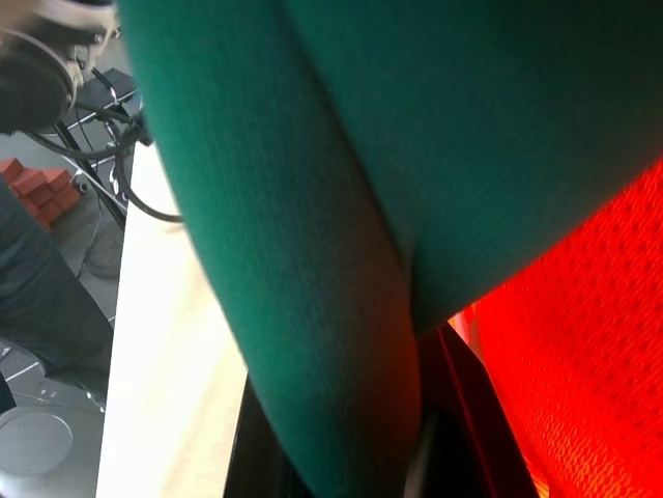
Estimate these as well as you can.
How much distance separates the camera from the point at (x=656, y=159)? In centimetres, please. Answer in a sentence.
The point at (x=656, y=159) has a depth from the camera of 6.9 centimetres.
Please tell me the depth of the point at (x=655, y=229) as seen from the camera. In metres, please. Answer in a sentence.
The point at (x=655, y=229) has a depth from the camera of 0.104 metres.
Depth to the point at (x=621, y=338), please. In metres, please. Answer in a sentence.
In camera coordinates, the point at (x=621, y=338) has a depth of 0.121 metres.
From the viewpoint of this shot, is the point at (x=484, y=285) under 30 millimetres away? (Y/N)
N
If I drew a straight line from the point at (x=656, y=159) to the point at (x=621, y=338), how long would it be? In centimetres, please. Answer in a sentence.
The point at (x=656, y=159) and the point at (x=621, y=338) are 7.4 centimetres apart.
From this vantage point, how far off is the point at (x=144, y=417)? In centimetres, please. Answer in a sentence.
From the viewpoint of this photo, the point at (x=144, y=417) is 26.8 centimetres away.
